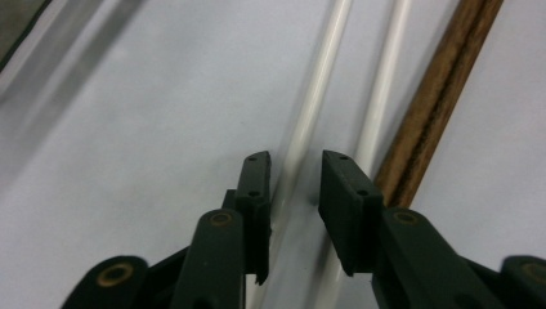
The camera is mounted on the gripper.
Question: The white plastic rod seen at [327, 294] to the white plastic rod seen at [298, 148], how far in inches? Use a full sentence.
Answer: distance from the white plastic rod seen at [327, 294] to the white plastic rod seen at [298, 148] is roughly 2.4 inches

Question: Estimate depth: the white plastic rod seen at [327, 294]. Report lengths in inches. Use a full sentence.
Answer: The camera's distance to the white plastic rod seen at [327, 294] comes out to 4.5 inches.

